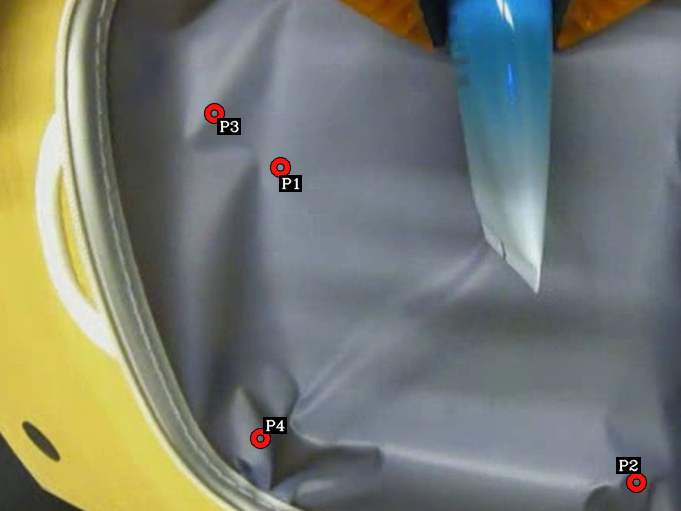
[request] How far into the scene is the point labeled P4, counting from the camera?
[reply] Approx. 20.0 centimetres
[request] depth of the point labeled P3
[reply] Approx. 16.7 centimetres
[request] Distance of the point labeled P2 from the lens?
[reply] Approx. 15.0 centimetres
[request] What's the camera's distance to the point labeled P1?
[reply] Approx. 17.8 centimetres
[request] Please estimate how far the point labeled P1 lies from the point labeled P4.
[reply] Approx. 12.6 centimetres
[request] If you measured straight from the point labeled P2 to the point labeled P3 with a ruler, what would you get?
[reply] Approx. 22.5 centimetres
